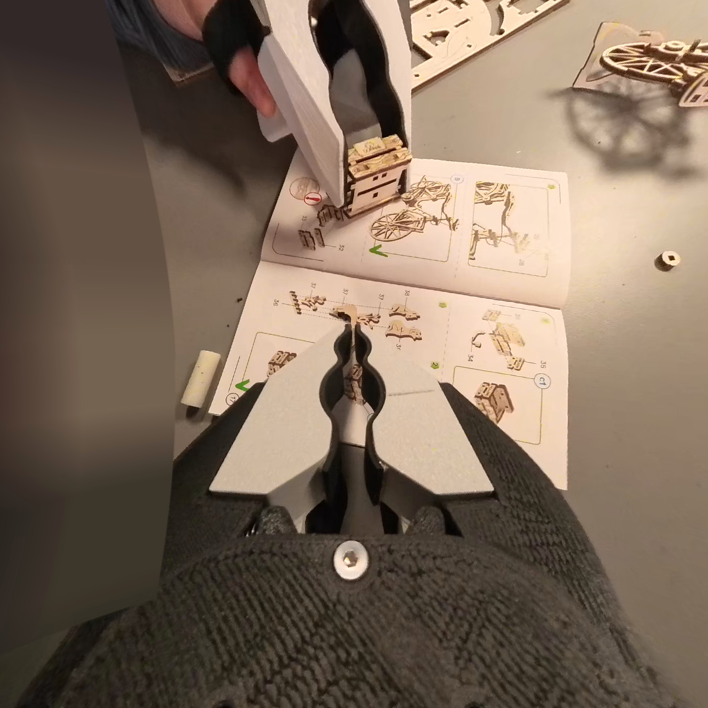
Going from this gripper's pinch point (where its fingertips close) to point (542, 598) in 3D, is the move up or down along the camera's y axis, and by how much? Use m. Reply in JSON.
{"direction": "down", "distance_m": 0.051}

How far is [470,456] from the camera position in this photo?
0.237 ft

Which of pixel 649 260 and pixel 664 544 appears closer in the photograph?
pixel 664 544

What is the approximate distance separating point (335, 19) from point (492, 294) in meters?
0.164

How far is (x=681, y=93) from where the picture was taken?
155mm

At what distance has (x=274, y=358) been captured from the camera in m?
0.153

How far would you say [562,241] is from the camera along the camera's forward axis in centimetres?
16.6

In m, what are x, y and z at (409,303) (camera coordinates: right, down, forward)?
(0.030, -0.027, 0.159)

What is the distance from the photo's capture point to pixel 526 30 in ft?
0.705

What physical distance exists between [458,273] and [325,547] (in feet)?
0.489

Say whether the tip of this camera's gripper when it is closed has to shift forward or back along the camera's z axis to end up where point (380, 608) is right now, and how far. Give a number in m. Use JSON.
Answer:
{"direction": "back", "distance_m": 0.109}

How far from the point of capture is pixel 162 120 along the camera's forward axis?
0.202 metres

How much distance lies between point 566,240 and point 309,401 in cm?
17.1

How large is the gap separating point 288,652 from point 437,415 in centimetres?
5.9

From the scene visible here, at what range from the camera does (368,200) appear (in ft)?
0.528

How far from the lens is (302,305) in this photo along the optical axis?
161 mm

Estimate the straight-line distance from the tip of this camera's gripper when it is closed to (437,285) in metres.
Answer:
0.052

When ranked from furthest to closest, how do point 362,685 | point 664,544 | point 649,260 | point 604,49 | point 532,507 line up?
point 604,49, point 649,260, point 664,544, point 532,507, point 362,685

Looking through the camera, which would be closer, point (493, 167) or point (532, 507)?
point (532, 507)

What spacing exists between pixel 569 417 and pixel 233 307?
177 millimetres

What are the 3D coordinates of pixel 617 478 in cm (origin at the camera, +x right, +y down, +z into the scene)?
(11.7, 5.5, 13.2)

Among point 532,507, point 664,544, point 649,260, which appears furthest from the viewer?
point 649,260

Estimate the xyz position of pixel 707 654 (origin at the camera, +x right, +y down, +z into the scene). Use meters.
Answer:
(0.135, 0.115, 0.113)

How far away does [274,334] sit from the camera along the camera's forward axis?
15.6 cm

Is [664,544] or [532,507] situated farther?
[664,544]

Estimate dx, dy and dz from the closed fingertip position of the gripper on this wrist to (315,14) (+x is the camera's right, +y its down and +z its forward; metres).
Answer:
(-0.021, -0.171, 0.008)

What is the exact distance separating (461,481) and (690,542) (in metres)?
0.139
